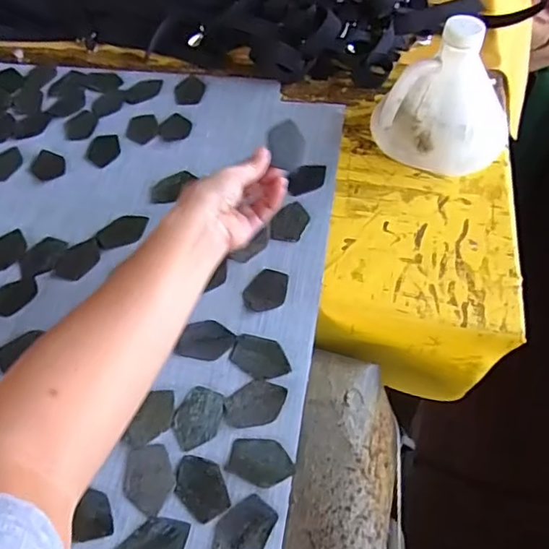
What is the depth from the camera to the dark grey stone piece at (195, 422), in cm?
48.8
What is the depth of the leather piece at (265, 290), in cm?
55.8
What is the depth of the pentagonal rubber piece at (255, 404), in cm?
49.5
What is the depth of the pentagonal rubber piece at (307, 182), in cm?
64.6
